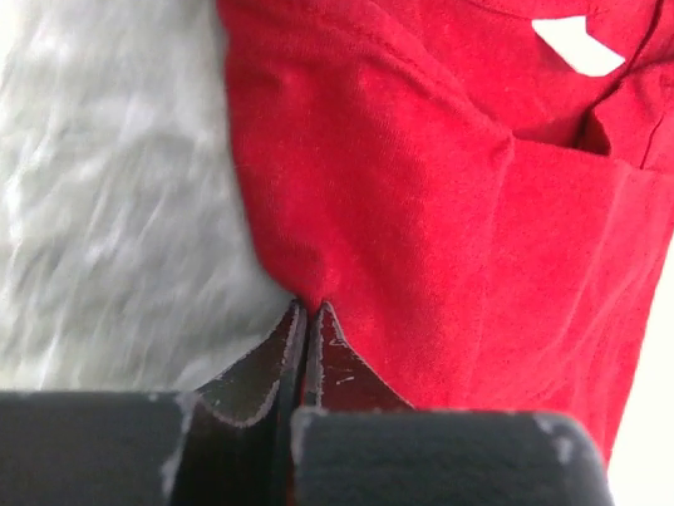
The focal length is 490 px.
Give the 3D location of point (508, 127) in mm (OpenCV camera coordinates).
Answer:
(64, -47, 184)

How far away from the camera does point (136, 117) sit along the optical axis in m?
0.106

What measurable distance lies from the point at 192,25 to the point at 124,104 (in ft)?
0.075

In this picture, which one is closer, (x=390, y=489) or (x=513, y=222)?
(x=390, y=489)

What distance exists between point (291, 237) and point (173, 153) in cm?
3.8

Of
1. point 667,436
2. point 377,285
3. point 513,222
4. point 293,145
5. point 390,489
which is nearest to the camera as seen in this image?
point 390,489

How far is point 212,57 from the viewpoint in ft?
0.364

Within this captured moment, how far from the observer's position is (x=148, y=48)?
10.3cm

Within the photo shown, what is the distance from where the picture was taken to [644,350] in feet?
1.132

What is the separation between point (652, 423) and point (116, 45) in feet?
1.595

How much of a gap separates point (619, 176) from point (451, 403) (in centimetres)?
12.8

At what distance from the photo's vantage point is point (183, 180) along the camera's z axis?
0.117 metres

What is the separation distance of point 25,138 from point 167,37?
36 mm

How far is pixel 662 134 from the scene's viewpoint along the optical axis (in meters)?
0.242

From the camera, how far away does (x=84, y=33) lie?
96mm

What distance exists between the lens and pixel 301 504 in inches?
1.16

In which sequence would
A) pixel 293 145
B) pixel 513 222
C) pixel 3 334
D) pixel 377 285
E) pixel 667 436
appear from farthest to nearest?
pixel 667 436
pixel 513 222
pixel 377 285
pixel 293 145
pixel 3 334

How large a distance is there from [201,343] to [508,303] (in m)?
0.130

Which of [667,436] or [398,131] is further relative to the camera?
[667,436]

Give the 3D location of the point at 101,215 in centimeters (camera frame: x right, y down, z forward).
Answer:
(-5.3, -0.8, 10.9)

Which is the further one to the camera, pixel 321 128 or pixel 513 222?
pixel 513 222

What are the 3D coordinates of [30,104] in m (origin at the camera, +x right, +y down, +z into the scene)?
(-0.060, -0.029, 0.094)

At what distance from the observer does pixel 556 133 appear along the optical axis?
0.203m
